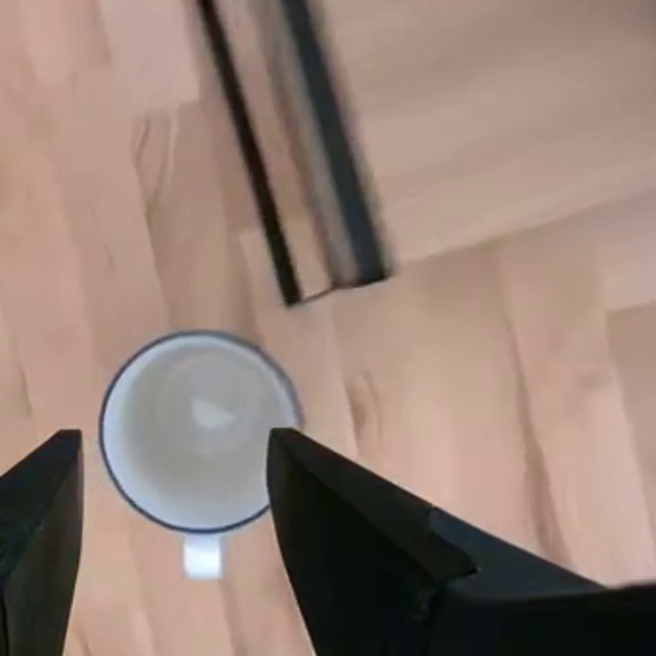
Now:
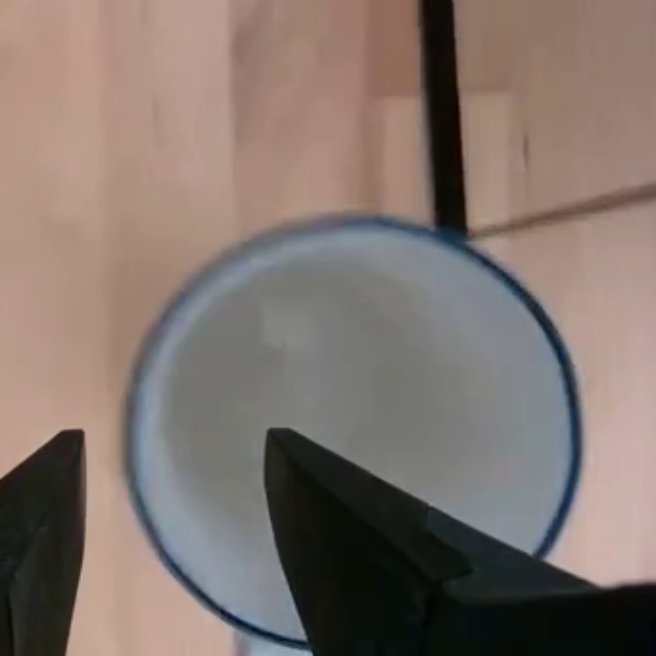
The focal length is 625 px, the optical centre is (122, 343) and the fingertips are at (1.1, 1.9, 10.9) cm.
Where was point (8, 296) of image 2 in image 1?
[39, 380]
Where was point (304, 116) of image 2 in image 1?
[194, 247]
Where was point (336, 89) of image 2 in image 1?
[210, 228]
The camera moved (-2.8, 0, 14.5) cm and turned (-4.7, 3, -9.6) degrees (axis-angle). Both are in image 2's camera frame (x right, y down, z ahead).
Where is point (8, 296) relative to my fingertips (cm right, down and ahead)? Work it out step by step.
Same point in image 1: (39, 380)
Lens distortion: small, but the shift is too small to rely on once the turn is undone
Depth by eye ≈ 23.1 cm
Right of the camera = (x − centre x) × depth / focal length = (8 − 122) × 23.1 / 625 = -4.2 cm
Down from the camera = (y − centre y) × depth / focal length = (296 − 343) × 23.1 / 625 = -1.7 cm
Offset = (right, down, depth) − fingertips = (-4.2, -1.7, 23.1) − (1.1, 1.9, 10.9) = (-5.3, -3.6, 12.2) cm
If I closed now, would that point be between the fingertips? no
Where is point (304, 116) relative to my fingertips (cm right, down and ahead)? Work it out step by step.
Same point in image 1: (194, 247)
Lens distortion: small
Without the rotation = (194, 247) rotated by (4.7, -3, 9.6) degrees = (181, 205)
Shift in x = 181 − 304 = -123 px
Pixels from centre = 181 − 122 = 59 px
Depth = (focal length × move right − pixels from centre × move ahead) / shift = (625 × (-2.8) − 59 × 14.5) / (-123) = (-1750 − 855.5) / (-123) = -2605.5 / (-123) = 21.2 cm
Right of the camera = (x − centre x) × depth / focal length = (304 − 122) × 21.2 / 625 = 6.2 cm
Down from the camera = (y − centre y) × depth / focal length = (116 − 343) × 21.2 / 625 = -7.7 cm
Offset = (right, down, depth) − fingertips = (6.2, -7.7, 21.2) − (1.1, 1.9, 10.9) = (5.1, -9.6, 10.3) cm
If I closed now, would that point be between the fingertips? no
